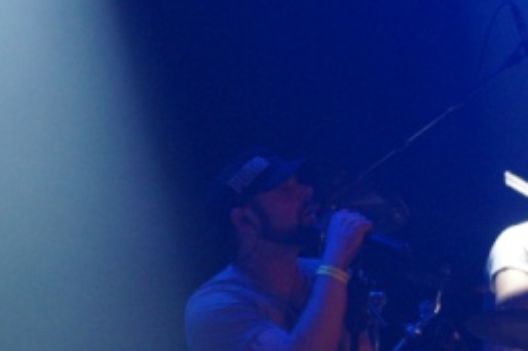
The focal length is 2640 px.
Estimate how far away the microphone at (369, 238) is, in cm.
590.0
